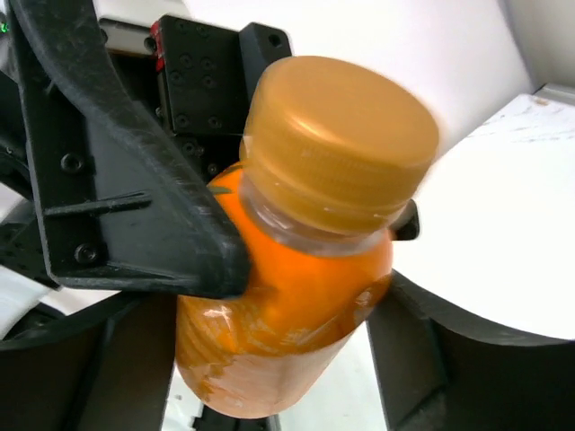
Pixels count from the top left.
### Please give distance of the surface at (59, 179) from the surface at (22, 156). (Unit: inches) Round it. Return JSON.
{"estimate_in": 5}

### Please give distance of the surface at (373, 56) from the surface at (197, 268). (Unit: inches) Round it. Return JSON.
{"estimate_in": 25}

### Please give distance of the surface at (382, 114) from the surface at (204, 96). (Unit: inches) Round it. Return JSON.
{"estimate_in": 4}

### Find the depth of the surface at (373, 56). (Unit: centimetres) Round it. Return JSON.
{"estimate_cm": 62}

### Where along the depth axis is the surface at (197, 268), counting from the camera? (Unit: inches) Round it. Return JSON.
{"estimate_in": 3}

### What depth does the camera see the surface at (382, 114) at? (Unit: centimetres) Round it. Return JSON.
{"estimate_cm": 7}

